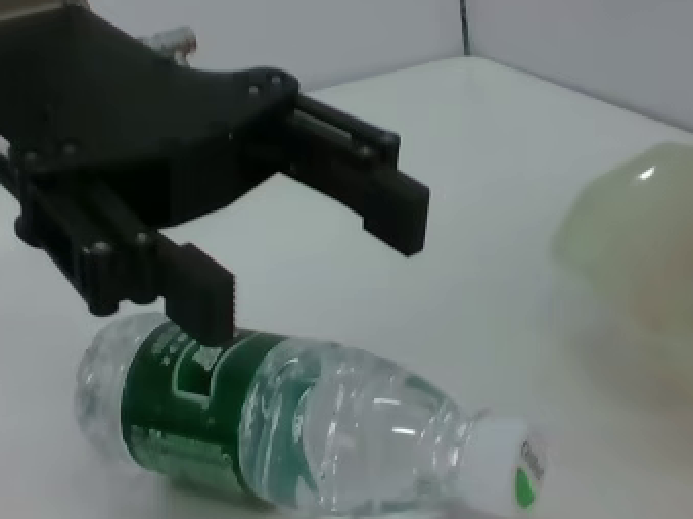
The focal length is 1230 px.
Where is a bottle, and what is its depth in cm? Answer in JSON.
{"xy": [315, 428], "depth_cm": 42.3}
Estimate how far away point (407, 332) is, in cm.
57.6
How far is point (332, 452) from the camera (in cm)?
42.0
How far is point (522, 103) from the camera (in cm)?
87.3
